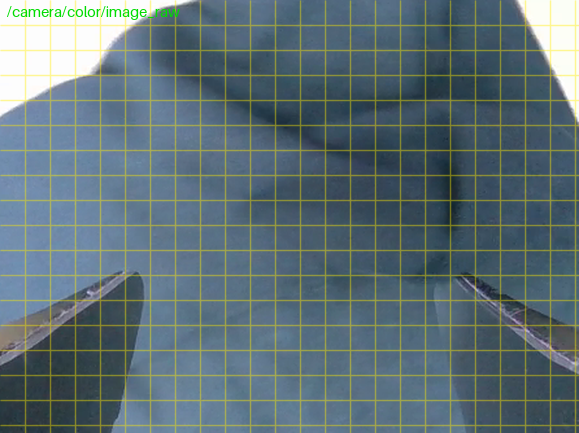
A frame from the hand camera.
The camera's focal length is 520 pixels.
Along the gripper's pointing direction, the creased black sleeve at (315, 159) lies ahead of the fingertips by 5.3 cm.
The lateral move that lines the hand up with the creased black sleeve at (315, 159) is 0.9 cm right.
